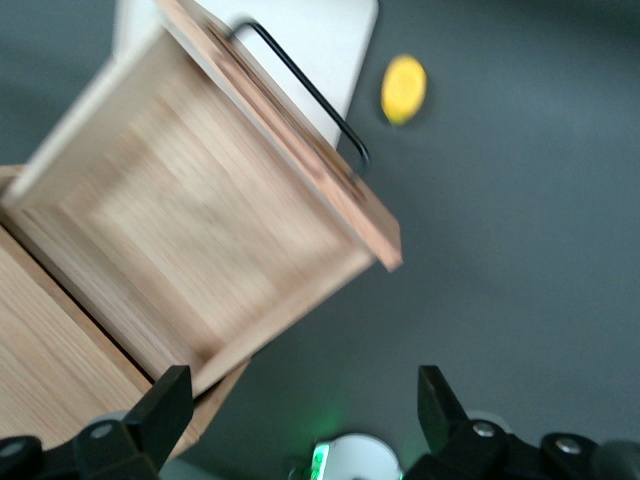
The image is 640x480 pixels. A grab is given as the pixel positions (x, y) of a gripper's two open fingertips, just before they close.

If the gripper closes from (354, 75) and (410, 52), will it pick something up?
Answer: No

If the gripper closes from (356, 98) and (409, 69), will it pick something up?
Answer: No

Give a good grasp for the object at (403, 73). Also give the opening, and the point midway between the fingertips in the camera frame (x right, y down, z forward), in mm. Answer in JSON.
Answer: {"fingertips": [[376, 93], [429, 92]], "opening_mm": 75, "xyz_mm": [112, -211, 547]}

